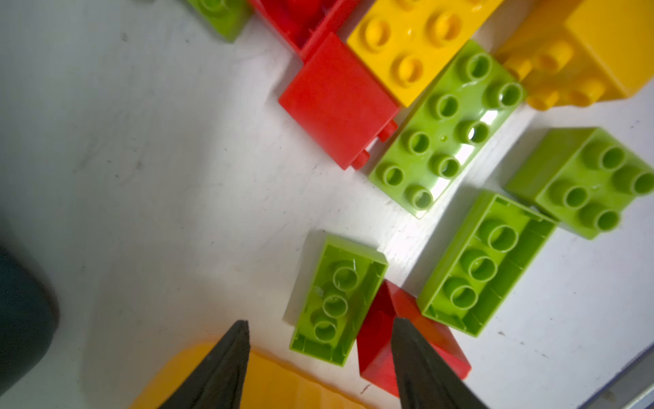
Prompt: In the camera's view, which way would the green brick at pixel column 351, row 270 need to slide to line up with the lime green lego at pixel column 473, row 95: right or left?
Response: Right

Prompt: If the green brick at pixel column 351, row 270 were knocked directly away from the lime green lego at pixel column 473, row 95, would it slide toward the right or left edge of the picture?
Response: Left

